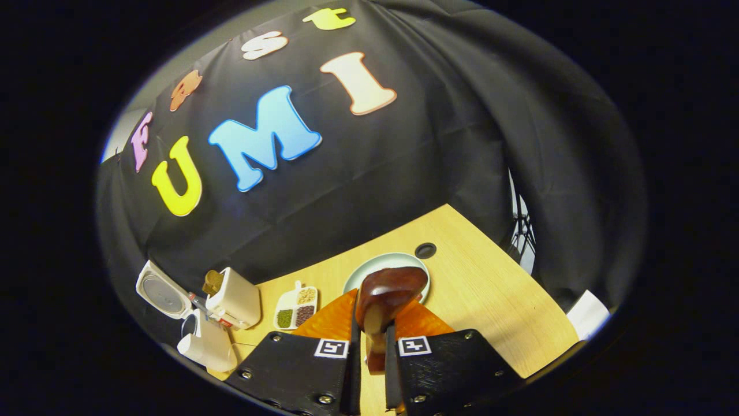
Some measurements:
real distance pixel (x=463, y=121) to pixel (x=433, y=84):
183 mm
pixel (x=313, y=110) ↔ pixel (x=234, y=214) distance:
493 mm
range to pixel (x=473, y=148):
544 mm
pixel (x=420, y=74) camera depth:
460 mm
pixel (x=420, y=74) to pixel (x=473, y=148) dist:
359 mm
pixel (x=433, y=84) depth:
473 mm
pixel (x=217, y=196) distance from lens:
501 mm
